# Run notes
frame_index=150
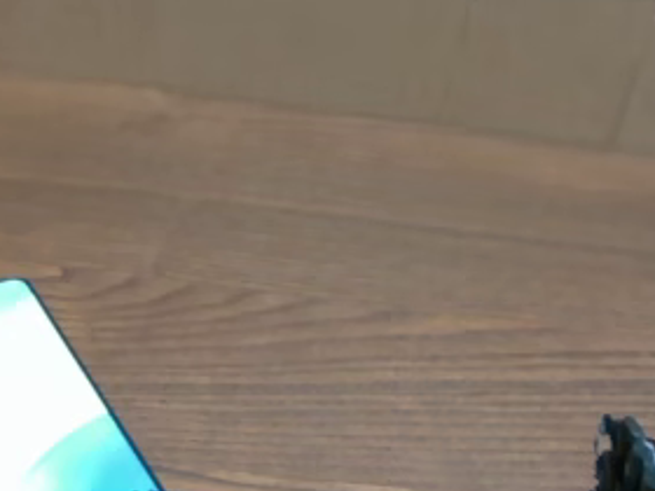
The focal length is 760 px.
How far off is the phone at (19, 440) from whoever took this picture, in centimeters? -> 28.4 cm
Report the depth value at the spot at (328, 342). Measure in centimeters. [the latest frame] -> 38.1 cm
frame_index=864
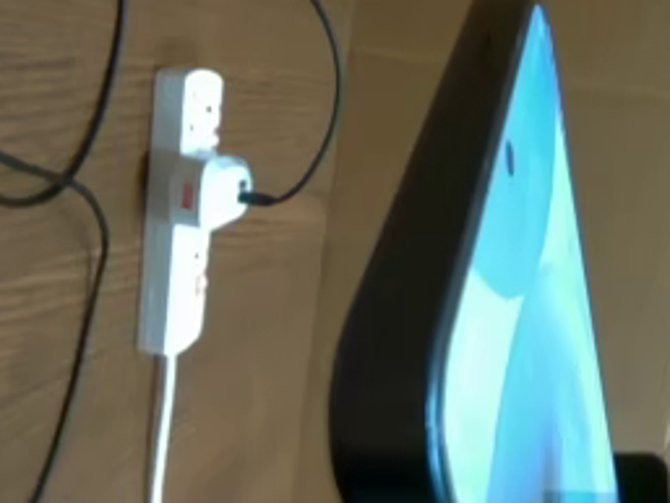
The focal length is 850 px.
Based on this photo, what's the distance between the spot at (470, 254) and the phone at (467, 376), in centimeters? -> 1.0 cm
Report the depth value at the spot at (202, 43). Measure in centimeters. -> 64.0 cm
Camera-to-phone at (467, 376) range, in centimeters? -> 6.6 cm
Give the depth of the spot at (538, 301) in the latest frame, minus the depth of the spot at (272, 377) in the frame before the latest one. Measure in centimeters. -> -25.8 cm
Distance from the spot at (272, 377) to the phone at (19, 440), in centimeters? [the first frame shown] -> 11.5 cm
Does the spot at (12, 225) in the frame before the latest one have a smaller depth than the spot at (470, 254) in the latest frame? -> no
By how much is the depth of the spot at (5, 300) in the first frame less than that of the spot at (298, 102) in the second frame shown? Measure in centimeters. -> 49.6 cm
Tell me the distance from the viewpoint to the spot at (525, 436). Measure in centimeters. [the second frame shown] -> 8.4 cm
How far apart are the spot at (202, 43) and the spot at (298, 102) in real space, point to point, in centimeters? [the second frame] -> 21.3 cm
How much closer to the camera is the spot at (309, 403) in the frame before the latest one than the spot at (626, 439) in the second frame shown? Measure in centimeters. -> 58.5 cm
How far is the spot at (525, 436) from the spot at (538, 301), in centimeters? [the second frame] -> 1.7 cm
